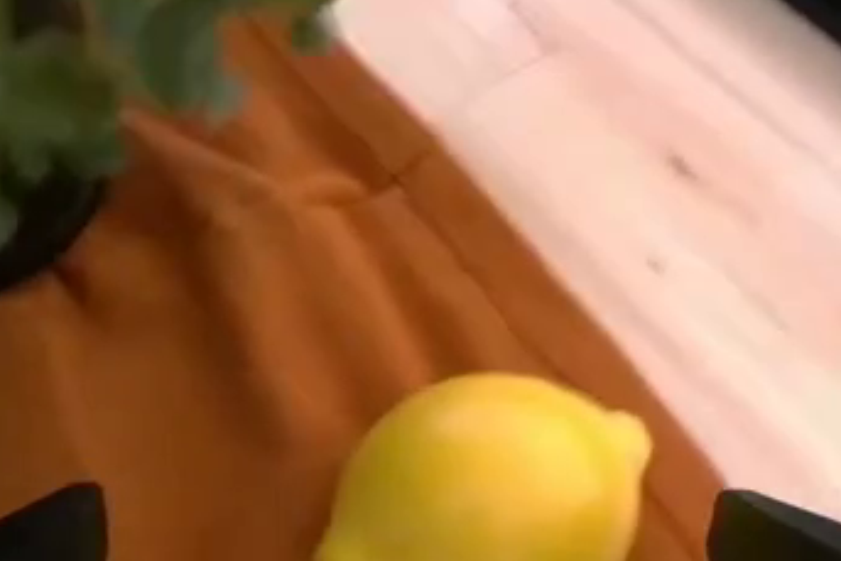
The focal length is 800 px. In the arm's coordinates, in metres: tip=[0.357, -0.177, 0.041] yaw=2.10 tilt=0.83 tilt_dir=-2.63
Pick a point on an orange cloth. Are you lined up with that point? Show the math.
Orange cloth: at (209, 429)
Where the gripper would land if lowered straight down: (393, 543)
Gap right in the image ≈ -0.031 m
Gap up in the image ≈ 0.028 m
Image right, in the arm's axes = (cos(yaw), sin(yaw)) = (cos(2.10), sin(2.10)) = (-0.505, 0.863)
Image up, in the arm's axes = (-sin(yaw), cos(yaw)) = (-0.863, -0.505)
Move = gap right × image right + gap up × image up = -0.031 × (-0.505, 0.863) + 0.028 × (-0.863, -0.505) = (-0.009, -0.041) m
Target = tip + move = (0.357, -0.177) + (-0.009, -0.041) = (0.348, -0.218) m
Length of the move = √((-0.009)² + (-0.041)²) = 0.042 m
Lined up (within 0.02 m)? 0.042 ≥ 0.02, so no
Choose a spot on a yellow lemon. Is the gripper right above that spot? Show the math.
Yellow lemon: at (481, 510)
Where the gripper would land if lowered straight down: (393, 543)
Gap right in the image ≈ 0.013 m
Gap up in the image ≈ 0.004 m
Image right, in the arm's axes = (cos(yaw), sin(yaw)) = (cos(2.10), sin(2.10)) = (-0.505, 0.863)
Image up, in the arm's axes = (-sin(yaw), cos(yaw)) = (-0.863, -0.505)
Move = gap right × image right + gap up × image up = 0.013 × (-0.505, 0.863) + 0.004 × (-0.863, -0.505) = (-0.010, 0.009) m
Target = tip + move = (0.357, -0.177) + (-0.010, 0.009) = (0.347, -0.168) m
Length of the move = √((-0.010)² + 0.009²) = 0.013 m
Lined up (within 0.02 m)? 0.013 < 0.02, so yes
